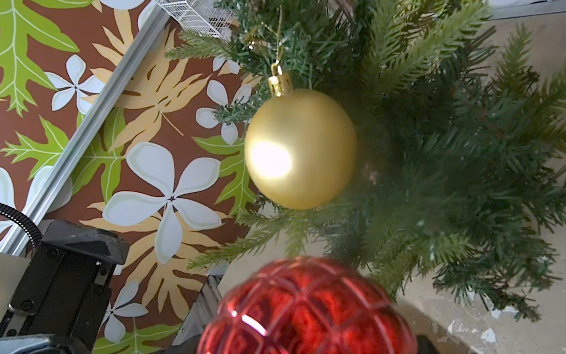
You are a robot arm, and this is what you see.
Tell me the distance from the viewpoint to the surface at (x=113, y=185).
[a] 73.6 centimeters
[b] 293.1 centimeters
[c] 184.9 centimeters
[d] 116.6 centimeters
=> a
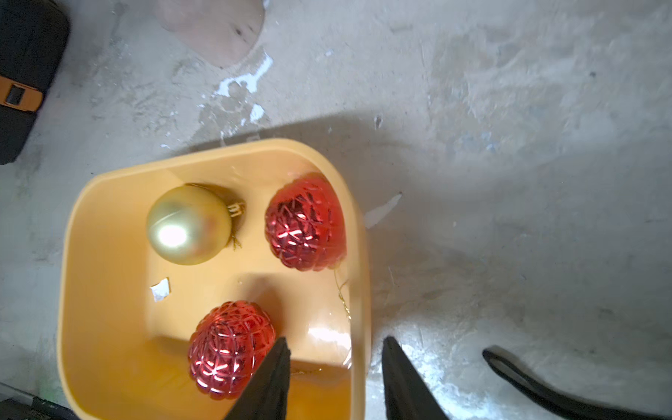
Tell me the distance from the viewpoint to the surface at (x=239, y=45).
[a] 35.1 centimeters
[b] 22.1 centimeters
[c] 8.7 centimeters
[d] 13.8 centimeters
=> b
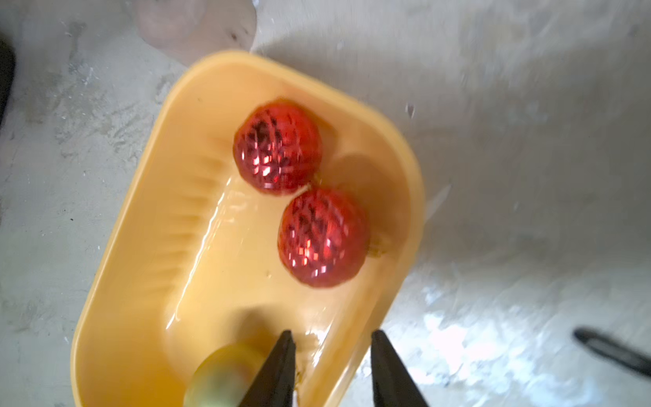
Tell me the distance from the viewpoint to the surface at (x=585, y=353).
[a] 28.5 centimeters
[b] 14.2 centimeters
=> b
